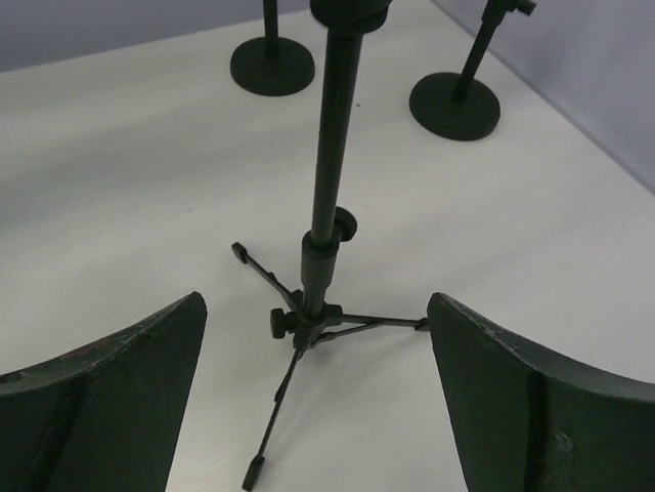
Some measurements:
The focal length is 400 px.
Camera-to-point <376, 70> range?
Looks like 54.2 cm.
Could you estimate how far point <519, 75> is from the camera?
Depth: 59.3 cm.
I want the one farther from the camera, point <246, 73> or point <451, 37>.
Point <451, 37>, it's more distant.
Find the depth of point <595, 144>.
Estimated at 52.2 cm.
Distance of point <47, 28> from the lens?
It's roughly 52.3 cm from the lens.
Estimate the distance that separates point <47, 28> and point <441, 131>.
About 53.0 cm apart.
